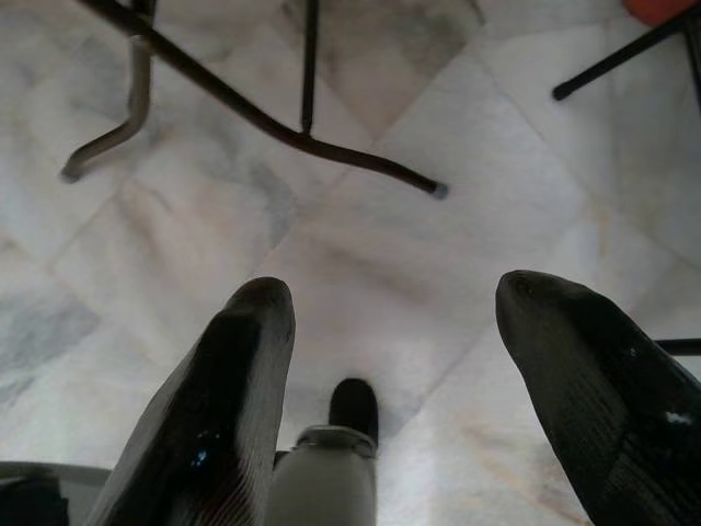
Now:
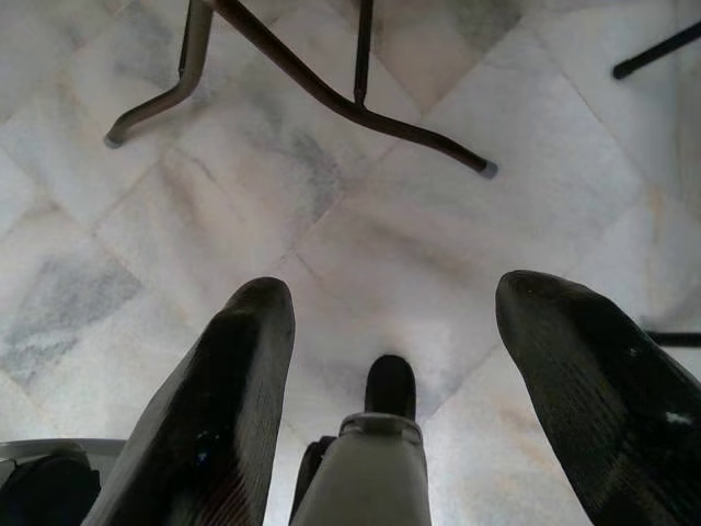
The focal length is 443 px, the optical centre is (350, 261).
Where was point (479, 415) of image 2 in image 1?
[441, 434]
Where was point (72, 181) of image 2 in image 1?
[28, 218]
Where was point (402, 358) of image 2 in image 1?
[364, 381]
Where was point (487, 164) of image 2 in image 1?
[438, 186]
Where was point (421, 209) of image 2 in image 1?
[376, 232]
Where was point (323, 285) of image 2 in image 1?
hidden
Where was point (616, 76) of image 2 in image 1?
[556, 97]
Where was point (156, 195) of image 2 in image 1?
[113, 229]
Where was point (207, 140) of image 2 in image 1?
[164, 172]
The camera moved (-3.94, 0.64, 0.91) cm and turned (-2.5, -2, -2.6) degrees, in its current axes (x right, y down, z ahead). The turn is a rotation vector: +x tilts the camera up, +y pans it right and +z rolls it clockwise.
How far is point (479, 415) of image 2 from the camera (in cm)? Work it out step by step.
In image 1: (441, 434)
Lens distortion: small
Without the rotation = (441, 434) rotated by (2.5, 2, 2.6) degrees = (448, 418)
Disparity in x = 448 − 479 = -31 px
Pixels from centre = 448 − 350 = 98 px
Depth = (focal length × move right − pixels from centre × move ahead) / disparity = (443 × (-3.94) − 98 × 0.91) / (-31) = (-1745.42 − 89.18) / (-31) = -1834.6 / (-31) = 59.2 cm
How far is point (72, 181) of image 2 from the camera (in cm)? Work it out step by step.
In image 1: (28, 218)
Lens distortion: small
Without the rotation = (28, 218) rotated by (2.5, 2, 2.6) degrees = (52, 186)
Disparity in x = 52 − 72 = -20 px
Pixels from centre = 52 − 350 = -298 px
Depth = (focal length × move right − pixels from centre × move ahead) / disparity = (443 × (-3.94) − (-298) × 0.91) / (-20) = (-1745.42 − (-271.18)) / (-20) = -1474.24 / (-20) = 73.7 cm
